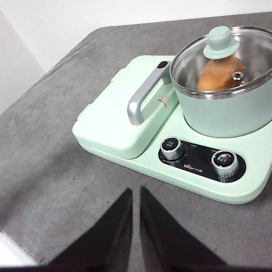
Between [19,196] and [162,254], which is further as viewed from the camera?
[19,196]

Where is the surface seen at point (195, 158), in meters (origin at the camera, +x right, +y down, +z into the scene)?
(0.090, 0.033, 0.385)

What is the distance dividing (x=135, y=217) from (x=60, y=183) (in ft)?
0.674

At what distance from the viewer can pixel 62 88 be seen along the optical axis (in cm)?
83.0

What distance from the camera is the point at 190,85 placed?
15.70 inches

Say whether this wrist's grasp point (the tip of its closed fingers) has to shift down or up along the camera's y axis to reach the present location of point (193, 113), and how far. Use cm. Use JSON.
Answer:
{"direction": "up", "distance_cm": 6.3}

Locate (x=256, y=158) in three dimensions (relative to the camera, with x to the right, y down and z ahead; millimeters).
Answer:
(163, 31, 349)

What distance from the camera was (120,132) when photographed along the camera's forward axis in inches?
17.39

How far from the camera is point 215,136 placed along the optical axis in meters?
0.397

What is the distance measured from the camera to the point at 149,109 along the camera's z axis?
0.441 m

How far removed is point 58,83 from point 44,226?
53.0 cm

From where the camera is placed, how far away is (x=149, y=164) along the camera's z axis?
41.3cm

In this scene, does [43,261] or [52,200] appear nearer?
[43,261]

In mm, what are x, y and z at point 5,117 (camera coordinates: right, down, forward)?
(-427, -61, 840)

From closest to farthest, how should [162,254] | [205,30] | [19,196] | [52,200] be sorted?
[162,254] → [52,200] → [19,196] → [205,30]

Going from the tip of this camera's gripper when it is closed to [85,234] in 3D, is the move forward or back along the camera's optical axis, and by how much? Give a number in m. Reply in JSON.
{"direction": "back", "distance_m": 0.042}

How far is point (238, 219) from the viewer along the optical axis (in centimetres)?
35.9

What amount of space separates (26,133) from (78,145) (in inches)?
8.49

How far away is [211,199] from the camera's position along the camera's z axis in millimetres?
393

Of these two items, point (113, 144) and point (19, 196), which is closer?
point (113, 144)

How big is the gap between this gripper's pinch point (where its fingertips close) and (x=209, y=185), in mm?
250

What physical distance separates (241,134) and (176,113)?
4.87 inches

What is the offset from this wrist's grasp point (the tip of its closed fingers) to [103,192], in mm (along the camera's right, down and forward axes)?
(-62, 76, 359)

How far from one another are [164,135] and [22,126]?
19.77 inches

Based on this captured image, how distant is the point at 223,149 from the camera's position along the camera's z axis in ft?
1.241

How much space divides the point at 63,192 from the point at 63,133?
0.187m

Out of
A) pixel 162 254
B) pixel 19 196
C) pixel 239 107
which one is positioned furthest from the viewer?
pixel 19 196
